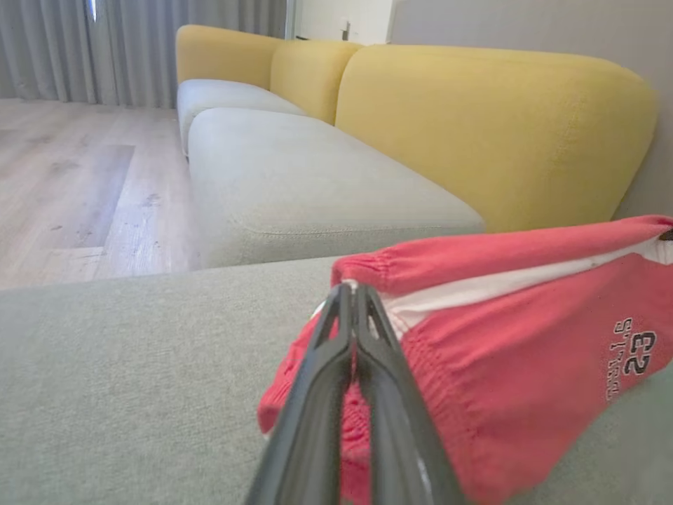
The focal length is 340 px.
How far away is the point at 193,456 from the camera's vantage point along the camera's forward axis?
177 mm

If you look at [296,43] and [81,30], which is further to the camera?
[81,30]

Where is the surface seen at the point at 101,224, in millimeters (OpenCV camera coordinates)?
(-767, -90, 1141)

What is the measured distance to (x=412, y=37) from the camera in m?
1.516

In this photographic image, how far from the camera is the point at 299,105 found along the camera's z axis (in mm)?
1895

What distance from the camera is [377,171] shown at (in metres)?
0.806

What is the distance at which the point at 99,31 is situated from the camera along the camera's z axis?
2.694m

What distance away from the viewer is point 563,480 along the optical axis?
185 millimetres

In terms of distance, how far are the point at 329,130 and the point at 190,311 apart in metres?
1.078

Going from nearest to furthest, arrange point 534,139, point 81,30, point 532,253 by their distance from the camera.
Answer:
1. point 532,253
2. point 534,139
3. point 81,30

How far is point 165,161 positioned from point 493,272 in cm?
196.9

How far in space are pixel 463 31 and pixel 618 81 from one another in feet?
2.605

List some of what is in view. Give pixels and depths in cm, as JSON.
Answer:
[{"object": "yellow backrest", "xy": [491, 126], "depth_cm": 77.1}, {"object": "wooden floor", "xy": [9, 190], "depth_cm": 127.8}]

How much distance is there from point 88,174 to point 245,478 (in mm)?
1750

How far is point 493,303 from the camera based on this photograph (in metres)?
0.136

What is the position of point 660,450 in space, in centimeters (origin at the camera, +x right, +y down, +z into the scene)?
(22.4, 13.7, 21.1)

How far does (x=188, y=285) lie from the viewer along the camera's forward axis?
0.331 m

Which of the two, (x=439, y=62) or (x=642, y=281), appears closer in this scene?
(x=642, y=281)
